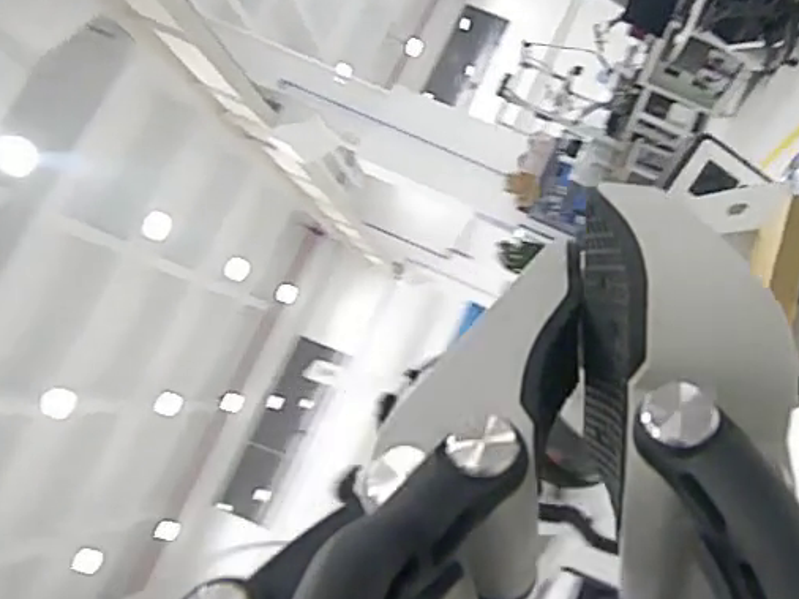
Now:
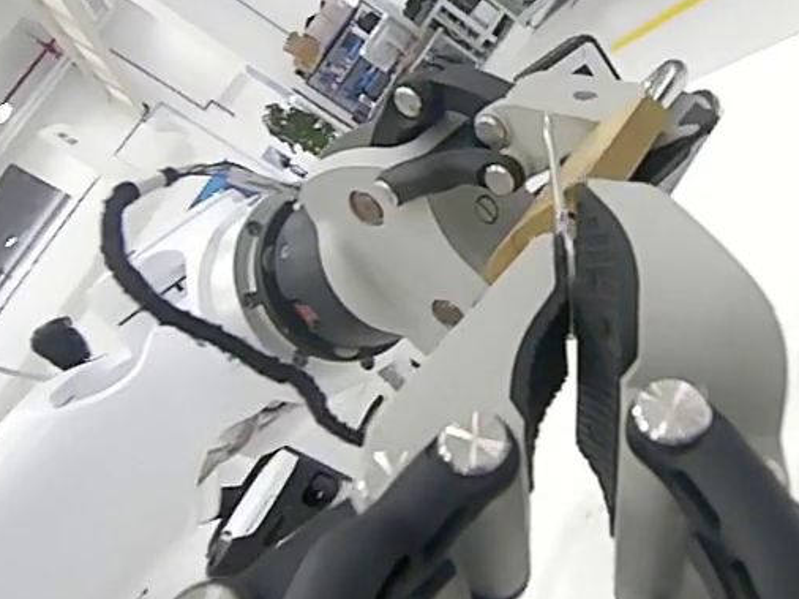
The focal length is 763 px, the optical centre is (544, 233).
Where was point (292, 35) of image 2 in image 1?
[510, 176]
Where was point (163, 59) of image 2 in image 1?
[407, 221]
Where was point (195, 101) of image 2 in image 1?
[437, 253]
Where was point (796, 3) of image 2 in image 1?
out of view
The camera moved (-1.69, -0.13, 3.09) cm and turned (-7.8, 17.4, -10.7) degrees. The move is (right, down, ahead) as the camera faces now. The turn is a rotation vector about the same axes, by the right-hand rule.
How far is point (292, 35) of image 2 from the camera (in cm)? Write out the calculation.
Match in image 1: (510, 176)
Lens distortion: small
Without the rotation = (510, 176) rotated by (7.8, -17.4, 10.7) degrees = (288, 34)
Parallax in x = 288 − 292 = -4 px, too small to triangulate
Estimated depth ≈ 499.2 cm
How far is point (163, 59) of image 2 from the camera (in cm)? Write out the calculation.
Match in image 1: (407, 221)
Lens distortion: too large to triangulate
Estimated depth ≈ 587.6 cm
